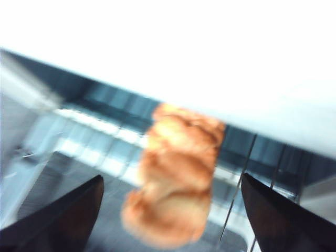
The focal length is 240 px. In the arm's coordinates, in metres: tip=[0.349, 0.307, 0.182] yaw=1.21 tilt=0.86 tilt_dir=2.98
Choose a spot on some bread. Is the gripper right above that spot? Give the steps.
Bread: pixel (178, 174)
Where the gripper would land: (182, 191)
Offset right in the image ≈ -0.002 m
Offset up in the image ≈ 0.011 m
Image right, in the arm's axes = (cos(yaw), sin(yaw)) = (cos(1.21), sin(1.21)) = (0.353, 0.936)
Image up, in the arm's axes = (-sin(yaw), cos(yaw)) = (-0.936, 0.353)
Move = offset right × image right + offset up × image up = -0.002 × (0.353, 0.936) + 0.011 × (-0.936, 0.353) = (-0.011, 0.002) m
Goal = tip + move = (0.349, 0.307) + (-0.011, 0.002) = (0.338, 0.309) m
Distance to move = √((-0.011)² + 0.002²) = 0.011 m
Lined up (within 0.02 m)? 0.011 < 0.02, so yes
